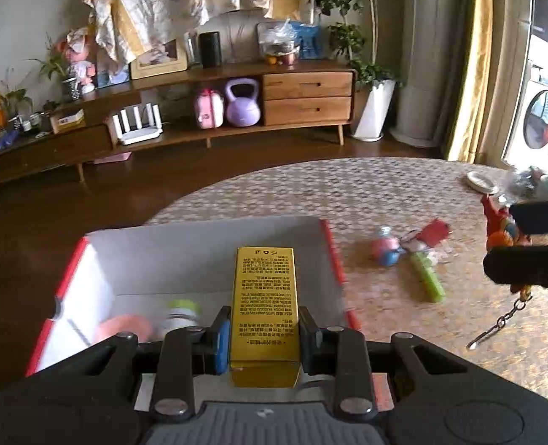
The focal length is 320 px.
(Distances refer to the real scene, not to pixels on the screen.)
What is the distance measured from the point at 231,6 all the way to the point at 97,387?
1790 mm

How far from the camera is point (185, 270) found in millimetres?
364

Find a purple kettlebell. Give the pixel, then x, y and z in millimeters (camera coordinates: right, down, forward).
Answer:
(243, 103), at (-159, -625, 1574)

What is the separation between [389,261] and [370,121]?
62.78 inches

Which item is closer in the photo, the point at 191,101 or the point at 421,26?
the point at 421,26

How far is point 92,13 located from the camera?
1199 mm

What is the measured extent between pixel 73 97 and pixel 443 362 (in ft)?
6.257

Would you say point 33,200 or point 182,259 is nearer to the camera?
point 182,259

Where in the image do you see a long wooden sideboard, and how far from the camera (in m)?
[304,92], 1.585 m

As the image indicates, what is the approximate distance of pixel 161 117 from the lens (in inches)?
70.20

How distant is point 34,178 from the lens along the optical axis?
5.588 ft

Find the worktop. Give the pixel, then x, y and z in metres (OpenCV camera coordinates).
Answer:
[414,194], at (0.271, -0.057, 0.567)

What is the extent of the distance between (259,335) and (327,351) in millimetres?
37

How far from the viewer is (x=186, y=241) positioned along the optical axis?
0.341 meters

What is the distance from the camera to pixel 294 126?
1697 mm

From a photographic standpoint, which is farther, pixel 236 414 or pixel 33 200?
pixel 33 200

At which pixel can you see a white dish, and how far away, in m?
(482, 183), 0.590 m

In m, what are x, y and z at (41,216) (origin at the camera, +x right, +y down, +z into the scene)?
(-1.263, -0.048, 1.382)

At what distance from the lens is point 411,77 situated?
5.367 ft

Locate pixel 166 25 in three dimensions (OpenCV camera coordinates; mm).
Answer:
(-571, -1083, 1413)

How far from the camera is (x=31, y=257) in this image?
1.155 m

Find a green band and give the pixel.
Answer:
(181,316)
